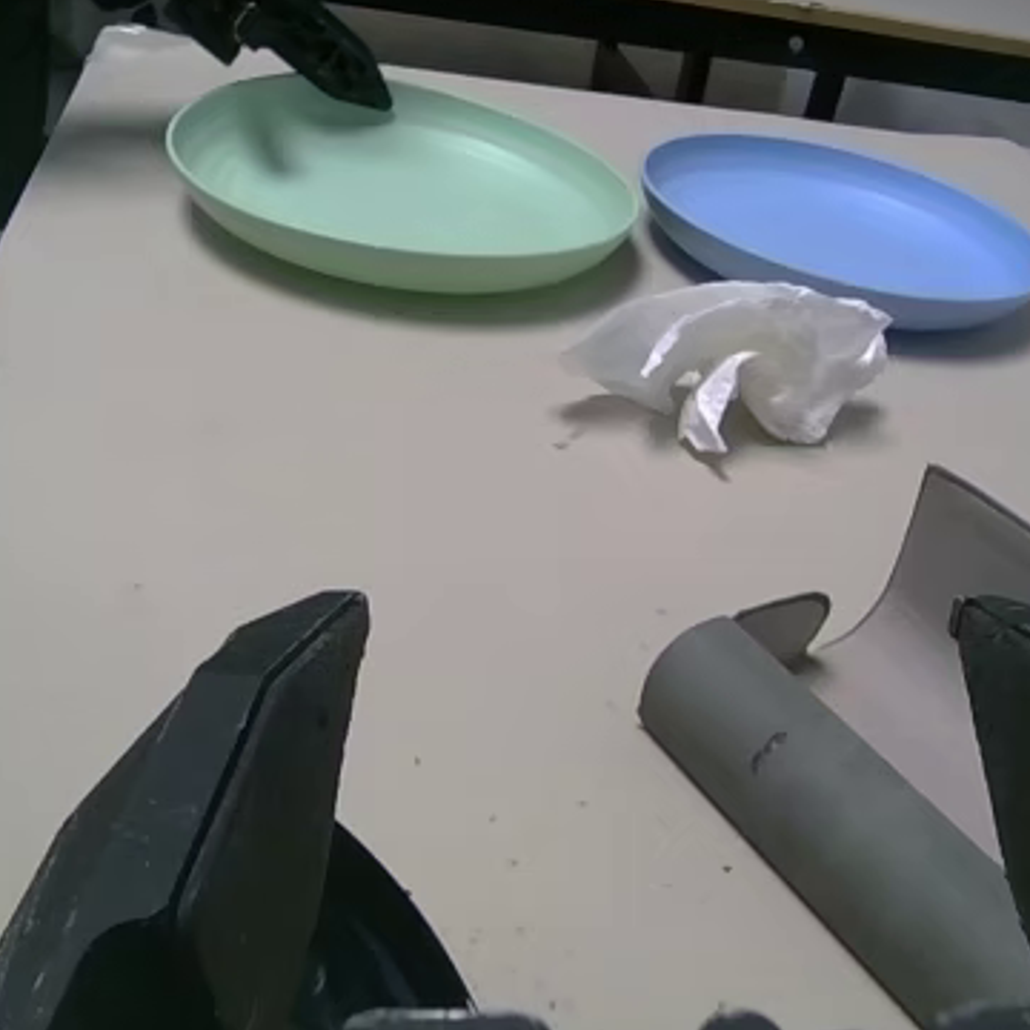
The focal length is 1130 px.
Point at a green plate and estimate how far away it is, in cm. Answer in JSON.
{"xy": [447, 195], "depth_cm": 49.3}
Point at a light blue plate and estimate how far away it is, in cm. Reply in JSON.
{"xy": [816, 216], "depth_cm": 55.6}
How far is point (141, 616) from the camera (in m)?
0.251
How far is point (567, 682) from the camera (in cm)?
26.2
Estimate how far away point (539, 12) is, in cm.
106.6
